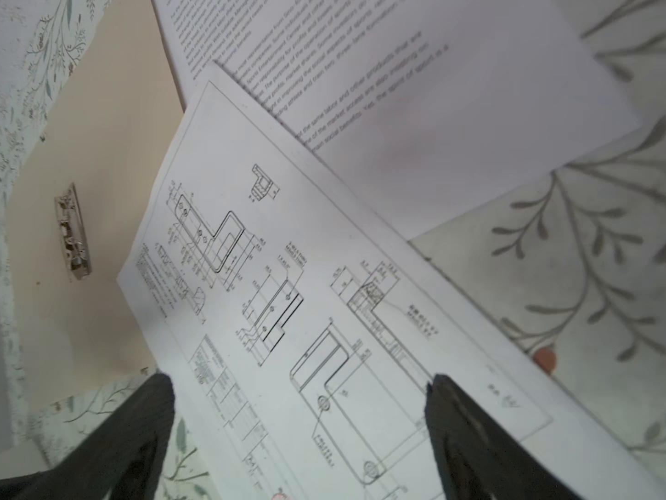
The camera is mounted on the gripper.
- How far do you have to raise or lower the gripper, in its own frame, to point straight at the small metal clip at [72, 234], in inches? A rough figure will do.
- Down: 3 in.
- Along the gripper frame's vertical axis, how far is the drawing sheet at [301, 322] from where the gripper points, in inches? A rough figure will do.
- Down: 2 in.
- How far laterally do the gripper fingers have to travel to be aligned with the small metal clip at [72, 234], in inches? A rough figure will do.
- Left: 10 in.
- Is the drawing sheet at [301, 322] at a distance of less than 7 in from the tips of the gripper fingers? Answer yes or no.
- Yes.
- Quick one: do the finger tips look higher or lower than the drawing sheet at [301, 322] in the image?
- Lower.
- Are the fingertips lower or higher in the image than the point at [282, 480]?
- Higher.
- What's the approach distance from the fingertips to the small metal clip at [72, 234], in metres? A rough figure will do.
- Roughly 0.24 m.
